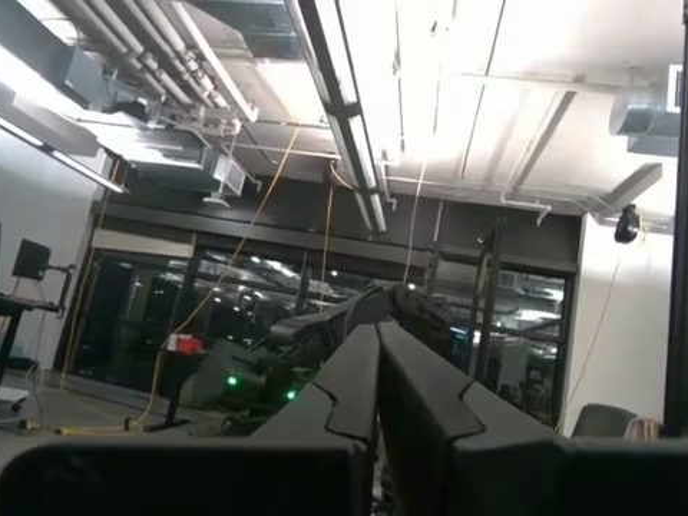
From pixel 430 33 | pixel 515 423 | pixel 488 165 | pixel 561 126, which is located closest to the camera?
pixel 515 423

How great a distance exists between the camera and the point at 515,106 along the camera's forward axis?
11.338 feet

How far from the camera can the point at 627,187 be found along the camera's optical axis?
13.636 feet

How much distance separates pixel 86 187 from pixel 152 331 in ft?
6.256

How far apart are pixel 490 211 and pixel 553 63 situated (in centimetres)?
227.1

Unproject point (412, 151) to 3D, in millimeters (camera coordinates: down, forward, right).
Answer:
(-985, 4306, 627)

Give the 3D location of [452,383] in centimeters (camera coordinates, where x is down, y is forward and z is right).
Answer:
(2.0, 7.4, 1.7)

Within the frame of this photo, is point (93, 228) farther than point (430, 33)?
Yes

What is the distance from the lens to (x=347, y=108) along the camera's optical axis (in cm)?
236.0

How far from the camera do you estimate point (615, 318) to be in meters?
4.396

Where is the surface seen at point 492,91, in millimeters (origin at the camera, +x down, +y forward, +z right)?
(-1189, 3316, 1055)

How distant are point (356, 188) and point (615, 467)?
3.536 meters

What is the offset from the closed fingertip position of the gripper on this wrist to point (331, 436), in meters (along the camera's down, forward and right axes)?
(0.002, -0.052, -0.010)

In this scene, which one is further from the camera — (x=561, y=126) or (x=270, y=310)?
(x=270, y=310)

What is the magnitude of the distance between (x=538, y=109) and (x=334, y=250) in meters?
2.518

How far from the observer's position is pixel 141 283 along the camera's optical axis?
533.7 cm

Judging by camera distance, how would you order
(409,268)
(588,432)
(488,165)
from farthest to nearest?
(409,268), (488,165), (588,432)

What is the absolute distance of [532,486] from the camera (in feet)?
0.132

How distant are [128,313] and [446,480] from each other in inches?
227.96

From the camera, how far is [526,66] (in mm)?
2986

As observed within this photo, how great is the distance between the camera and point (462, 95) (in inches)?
134.77

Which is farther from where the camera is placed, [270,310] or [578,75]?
[270,310]

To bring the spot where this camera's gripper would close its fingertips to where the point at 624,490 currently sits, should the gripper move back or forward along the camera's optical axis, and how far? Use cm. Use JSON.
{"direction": "back", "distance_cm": 7.3}

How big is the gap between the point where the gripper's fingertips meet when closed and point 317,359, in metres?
0.574

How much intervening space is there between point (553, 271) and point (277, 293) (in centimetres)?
292.6

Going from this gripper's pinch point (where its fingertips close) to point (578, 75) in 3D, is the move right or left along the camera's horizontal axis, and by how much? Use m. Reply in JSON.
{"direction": "right", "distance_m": 1.490}

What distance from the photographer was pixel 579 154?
390.9 centimetres
